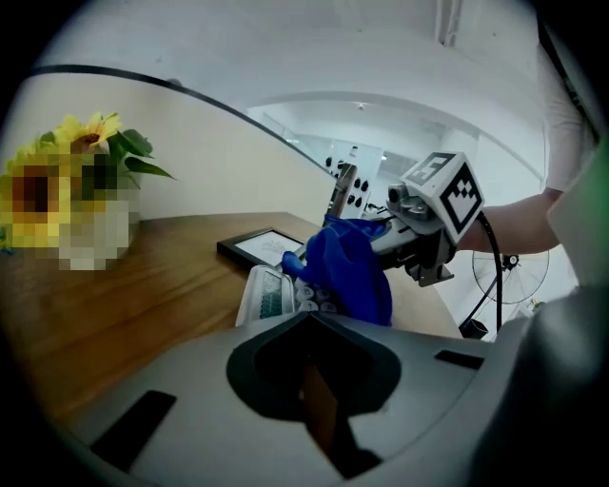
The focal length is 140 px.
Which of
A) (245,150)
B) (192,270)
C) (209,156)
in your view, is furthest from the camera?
(245,150)

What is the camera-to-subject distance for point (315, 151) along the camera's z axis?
10.967 ft

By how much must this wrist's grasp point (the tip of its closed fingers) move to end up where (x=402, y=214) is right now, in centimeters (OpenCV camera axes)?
(10.8, -8.6, 4.3)

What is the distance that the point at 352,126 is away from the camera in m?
2.731

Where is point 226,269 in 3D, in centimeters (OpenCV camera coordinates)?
(-10.6, 3.8, 17.7)

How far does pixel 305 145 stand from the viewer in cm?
338.5

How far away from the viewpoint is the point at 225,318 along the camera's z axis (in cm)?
11.6

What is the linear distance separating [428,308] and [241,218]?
50.3 cm

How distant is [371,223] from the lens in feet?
0.599

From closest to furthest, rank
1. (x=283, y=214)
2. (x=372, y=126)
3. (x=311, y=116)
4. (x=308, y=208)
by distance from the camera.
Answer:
(x=283, y=214)
(x=308, y=208)
(x=372, y=126)
(x=311, y=116)

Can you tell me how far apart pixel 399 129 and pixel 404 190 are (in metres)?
3.777

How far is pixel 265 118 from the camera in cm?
260.8

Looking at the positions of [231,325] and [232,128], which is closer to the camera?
[231,325]

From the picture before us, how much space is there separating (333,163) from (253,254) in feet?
12.082

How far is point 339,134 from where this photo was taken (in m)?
2.927

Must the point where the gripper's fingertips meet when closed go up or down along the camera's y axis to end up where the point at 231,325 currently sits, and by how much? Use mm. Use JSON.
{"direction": "down", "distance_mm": 24}

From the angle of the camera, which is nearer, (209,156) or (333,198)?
(209,156)

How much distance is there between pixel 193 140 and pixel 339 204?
1.522 metres

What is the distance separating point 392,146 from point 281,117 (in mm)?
2710

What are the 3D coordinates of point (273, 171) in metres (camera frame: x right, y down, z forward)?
(-0.113, -0.246, 0.466)

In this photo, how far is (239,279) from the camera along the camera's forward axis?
0.170 m

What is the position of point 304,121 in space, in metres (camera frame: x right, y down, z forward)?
(-0.049, -3.172, 3.112)

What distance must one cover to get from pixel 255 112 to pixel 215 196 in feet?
10.899

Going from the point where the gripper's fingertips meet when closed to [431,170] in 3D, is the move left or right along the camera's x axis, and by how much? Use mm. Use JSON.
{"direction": "right", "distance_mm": 124}

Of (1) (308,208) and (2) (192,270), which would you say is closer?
(2) (192,270)

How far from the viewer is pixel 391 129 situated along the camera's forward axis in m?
2.405

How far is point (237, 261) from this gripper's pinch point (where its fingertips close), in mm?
142
